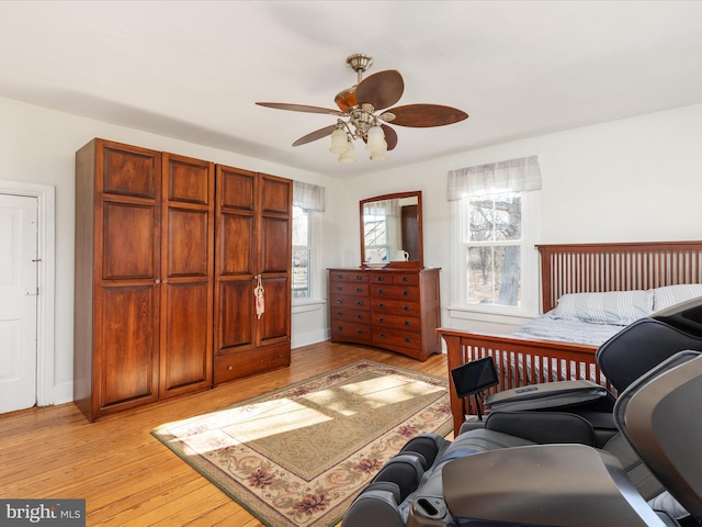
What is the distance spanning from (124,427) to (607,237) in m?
4.37

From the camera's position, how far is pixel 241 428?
252cm

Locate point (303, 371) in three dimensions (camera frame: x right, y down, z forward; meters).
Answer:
(-0.51, 1.15, 3.76)

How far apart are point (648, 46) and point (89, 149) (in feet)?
12.9

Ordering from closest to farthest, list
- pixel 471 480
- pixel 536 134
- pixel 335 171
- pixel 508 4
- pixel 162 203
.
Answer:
1. pixel 471 480
2. pixel 508 4
3. pixel 162 203
4. pixel 536 134
5. pixel 335 171

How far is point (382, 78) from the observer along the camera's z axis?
1727mm

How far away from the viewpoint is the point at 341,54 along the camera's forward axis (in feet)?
7.09

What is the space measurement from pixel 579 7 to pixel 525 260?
251cm

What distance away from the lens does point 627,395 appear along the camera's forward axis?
0.54m

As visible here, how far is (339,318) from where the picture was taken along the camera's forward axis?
16.3 feet

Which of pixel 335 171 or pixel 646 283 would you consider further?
pixel 335 171

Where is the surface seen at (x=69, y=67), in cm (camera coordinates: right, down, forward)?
(-183, -127, 230)

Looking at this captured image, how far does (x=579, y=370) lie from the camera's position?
1.62m

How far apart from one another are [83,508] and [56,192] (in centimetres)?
250

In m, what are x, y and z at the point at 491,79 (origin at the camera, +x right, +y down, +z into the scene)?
(1.00, -1.30, 2.50)

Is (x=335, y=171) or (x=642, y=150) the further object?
(x=335, y=171)

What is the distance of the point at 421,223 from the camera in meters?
4.60

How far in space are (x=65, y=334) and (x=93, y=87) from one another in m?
2.04

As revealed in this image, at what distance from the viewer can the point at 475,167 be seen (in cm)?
408

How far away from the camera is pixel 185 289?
10.3 feet

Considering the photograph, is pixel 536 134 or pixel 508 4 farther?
pixel 536 134

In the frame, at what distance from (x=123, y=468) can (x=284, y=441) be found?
0.93 m

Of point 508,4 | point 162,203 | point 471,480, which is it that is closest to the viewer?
point 471,480
